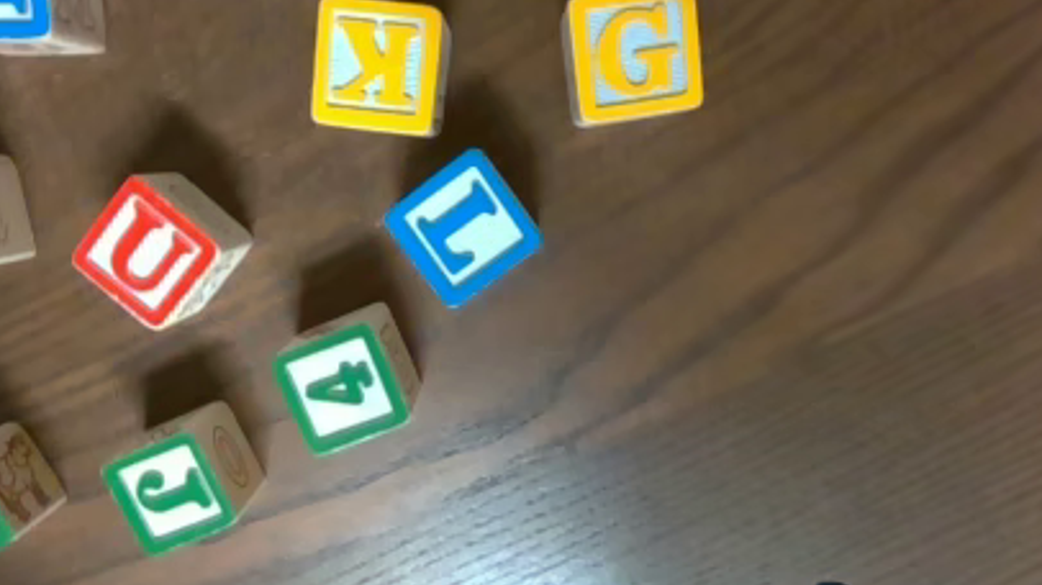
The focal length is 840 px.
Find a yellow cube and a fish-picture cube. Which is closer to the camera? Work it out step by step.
Yellow cube: pixel (627, 24), depth ~ 19.8 cm
Fish-picture cube: pixel (347, 381), depth ~ 22.3 cm
Compare the depths: 19.8 < 22.3
Answer: yellow cube
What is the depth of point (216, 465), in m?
0.23
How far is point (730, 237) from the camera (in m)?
0.24
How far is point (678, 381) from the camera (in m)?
0.25
